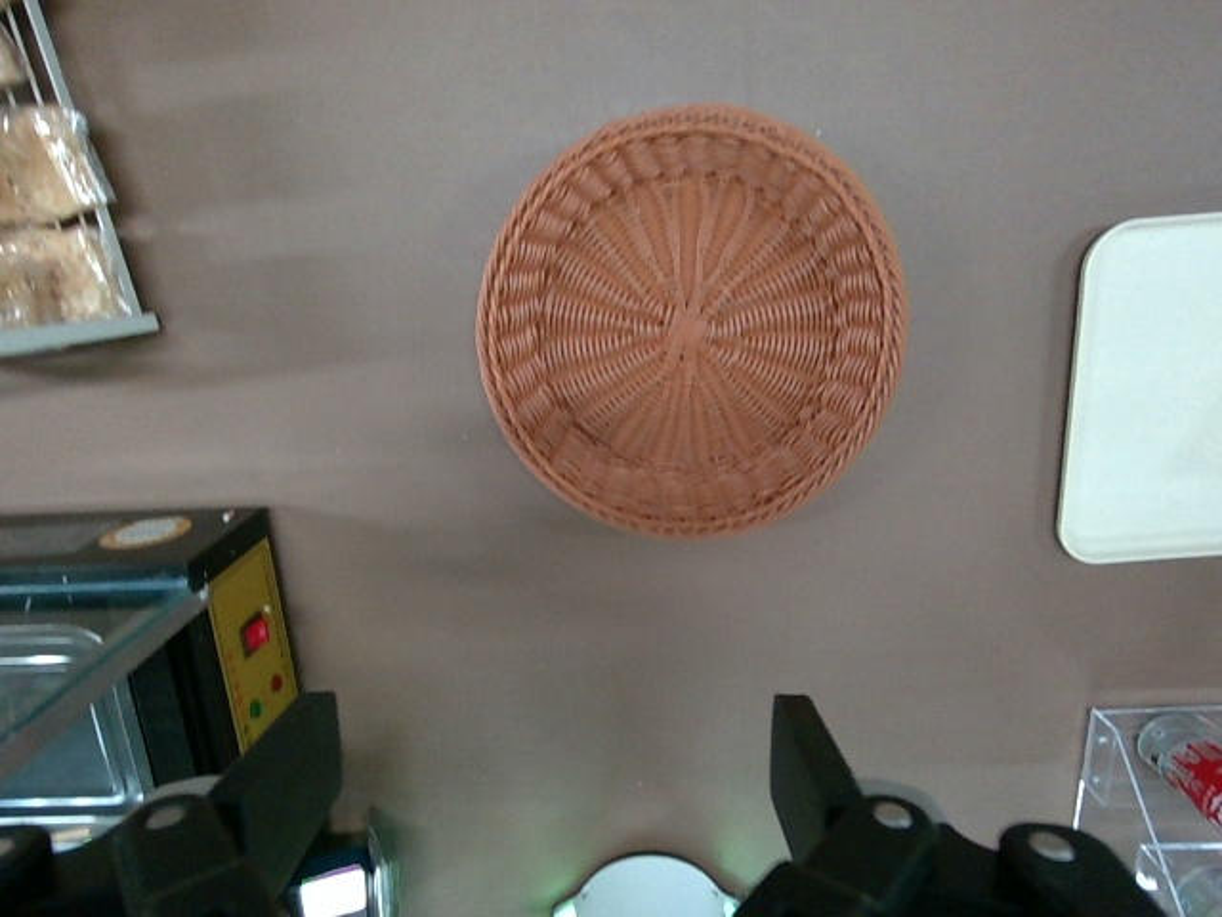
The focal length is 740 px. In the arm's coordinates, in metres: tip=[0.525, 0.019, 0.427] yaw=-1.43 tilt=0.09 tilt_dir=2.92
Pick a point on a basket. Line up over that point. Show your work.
Basket: at (692, 319)
Spot straight below the gripper: (615, 400)
Error right in the image ≈ 0.057 m
Error up in the image ≈ 0.060 m
Image right, in the arm's axes = (cos(yaw), sin(yaw)) = (cos(-1.43), sin(-1.43)) = (0.140, -0.990)
Image up, in the arm's axes = (-sin(yaw), cos(yaw)) = (0.990, 0.140)
Move = error right × image right + error up × image up = 0.057 × (0.140, -0.990) + 0.060 × (0.990, 0.140) = (0.067, -0.048) m
New position = tip + move = (0.525, 0.019) + (0.067, -0.048) = (0.592, -0.029) m
Distance to move = √(0.067² + (-0.048)²) = 0.082 m
Lined up before moving (within 0.02 m)? 0.082 ≥ 0.02, so no
